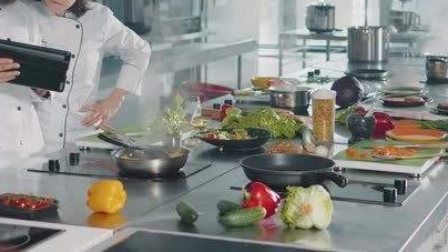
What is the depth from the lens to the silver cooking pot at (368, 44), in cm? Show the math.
Opposite edges: (347, 44), (388, 44)
True size parallel to the image plane ~ 28.2 cm
Size in the image = 388 - 347 = 41 px
Focal length ~ 900 px
Distance = focal length * true size / size in the image = 900 * 28.2 / 41 = 619.0 cm
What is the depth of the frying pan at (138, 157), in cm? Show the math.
Opposite edges: (97, 136), (189, 153)
True size parallel to the image plane ~ 27.7 cm
Size in the image = sqrt((189 - 97)**2 + (153 - 136)**2) = 94 px
Distance = focal length * true size / size in the image = 900 * 27.7 / 94 = 265.2 cm
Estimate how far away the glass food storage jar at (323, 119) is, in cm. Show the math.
Opposite edges: (323, 88), (323, 143)
True size parallel to the image plane ~ 20.3 cm
Size in the image = 143 - 88 = 55 px
Distance = focal length * true size / size in the image = 900 * 20.3 / 55 = 332.2 cm
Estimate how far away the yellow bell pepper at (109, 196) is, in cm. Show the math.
Opposite edges: (86, 197), (127, 196)
True size parallel to the image plane ~ 10.2 cm
Size in the image = sqrt((127 - 86)**2 + (197 - 196)**2) = 41 px
Distance = focal length * true size / size in the image = 900 * 10.2 / 41 = 223.9 cm
